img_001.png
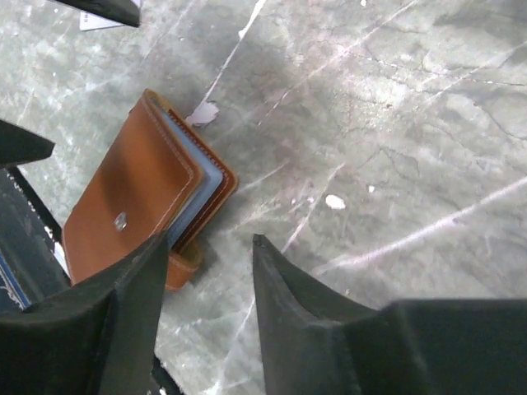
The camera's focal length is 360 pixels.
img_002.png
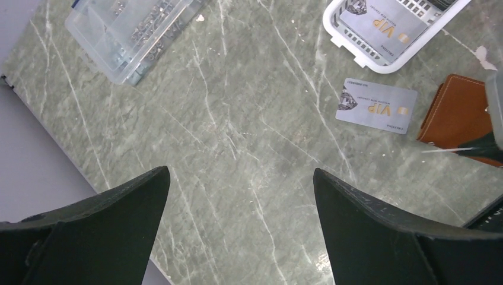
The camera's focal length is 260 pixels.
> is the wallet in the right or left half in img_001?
left
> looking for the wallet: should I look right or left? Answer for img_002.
right
